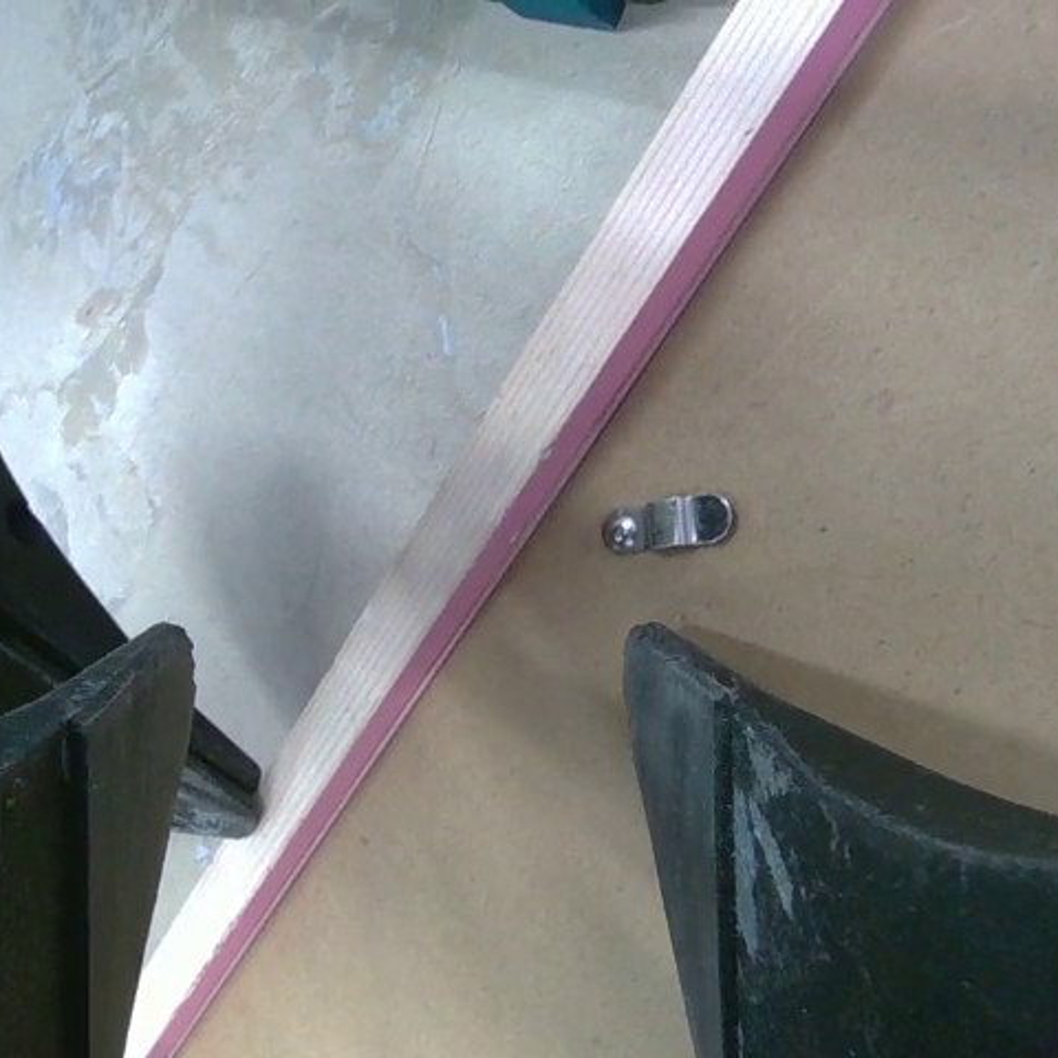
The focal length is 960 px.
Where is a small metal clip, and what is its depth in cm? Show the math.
Position in the image: (677, 523)
Opposite edges: (602, 531), (735, 516)
Apparent size = sqrt((735 - 602)^2 + (531 - 516)^2) = 134 px
Physical size ≈ 2.2 cm
Depth = focal length * physical size / apparent size = 960 * 2.2 / 134 = 15.8 cm
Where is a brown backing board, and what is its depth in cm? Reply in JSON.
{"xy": [988, 380], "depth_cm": 12.9}
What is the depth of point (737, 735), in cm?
10.0
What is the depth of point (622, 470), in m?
0.17
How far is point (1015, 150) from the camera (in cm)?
12.7
